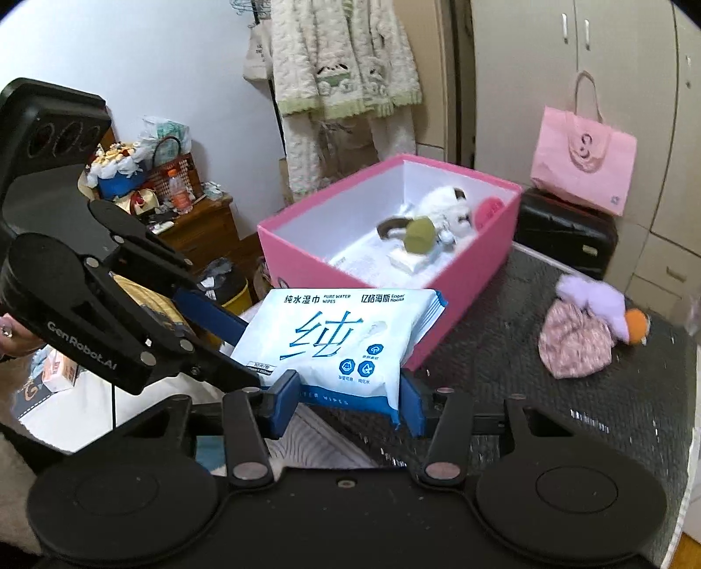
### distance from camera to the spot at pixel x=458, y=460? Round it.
6cm.

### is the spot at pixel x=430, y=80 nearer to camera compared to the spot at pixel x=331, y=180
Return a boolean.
True

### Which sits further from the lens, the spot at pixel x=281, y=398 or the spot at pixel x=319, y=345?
The spot at pixel x=319, y=345.

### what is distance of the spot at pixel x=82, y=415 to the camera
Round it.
55cm.

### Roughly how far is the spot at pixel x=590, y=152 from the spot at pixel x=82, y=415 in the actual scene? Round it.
151cm.

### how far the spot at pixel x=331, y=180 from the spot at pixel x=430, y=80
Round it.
61cm.

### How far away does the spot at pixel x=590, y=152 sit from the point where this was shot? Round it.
66cm.

